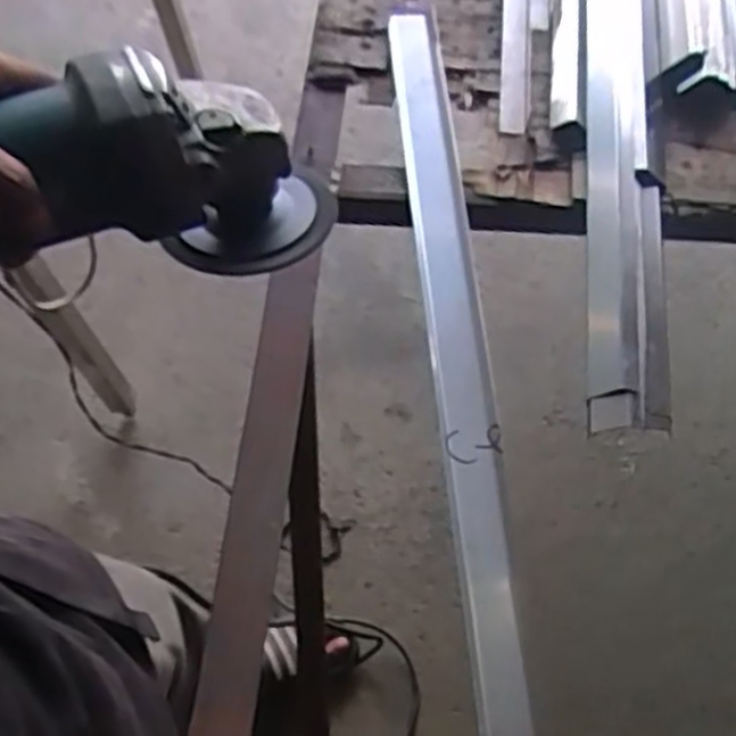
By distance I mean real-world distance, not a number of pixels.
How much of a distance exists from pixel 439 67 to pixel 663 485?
2.833ft

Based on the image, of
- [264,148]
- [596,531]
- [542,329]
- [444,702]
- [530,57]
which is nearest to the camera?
[264,148]

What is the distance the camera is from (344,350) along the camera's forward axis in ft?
5.28

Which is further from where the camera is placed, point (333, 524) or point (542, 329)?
point (542, 329)

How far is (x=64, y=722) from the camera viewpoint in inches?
16.59

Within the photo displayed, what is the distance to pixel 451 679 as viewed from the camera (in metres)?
1.23

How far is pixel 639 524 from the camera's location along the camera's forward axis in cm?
134.3

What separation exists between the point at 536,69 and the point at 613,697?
2.942ft

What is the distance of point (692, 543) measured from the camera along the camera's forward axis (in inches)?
51.28

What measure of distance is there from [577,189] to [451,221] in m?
0.10

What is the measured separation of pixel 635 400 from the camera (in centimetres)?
55.2

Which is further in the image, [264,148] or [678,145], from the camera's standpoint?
[678,145]

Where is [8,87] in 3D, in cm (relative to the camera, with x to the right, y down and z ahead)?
(-15.3, -11.9, 42.4)

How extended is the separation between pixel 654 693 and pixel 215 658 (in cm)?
90.3

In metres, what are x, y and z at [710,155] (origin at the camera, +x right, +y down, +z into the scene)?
(0.281, -0.173, 0.692)

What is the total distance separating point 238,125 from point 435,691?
99.4 centimetres

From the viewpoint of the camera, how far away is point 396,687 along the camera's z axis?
4.033ft

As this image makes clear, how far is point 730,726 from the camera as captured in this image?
3.720 feet

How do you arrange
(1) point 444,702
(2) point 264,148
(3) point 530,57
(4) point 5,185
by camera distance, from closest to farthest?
(4) point 5,185 < (2) point 264,148 < (3) point 530,57 < (1) point 444,702

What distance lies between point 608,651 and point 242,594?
0.87 meters

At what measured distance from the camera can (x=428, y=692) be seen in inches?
47.77

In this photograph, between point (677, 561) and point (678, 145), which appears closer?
point (678, 145)

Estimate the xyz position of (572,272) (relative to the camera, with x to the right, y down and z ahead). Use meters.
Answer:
(0.394, -0.179, 1.619)
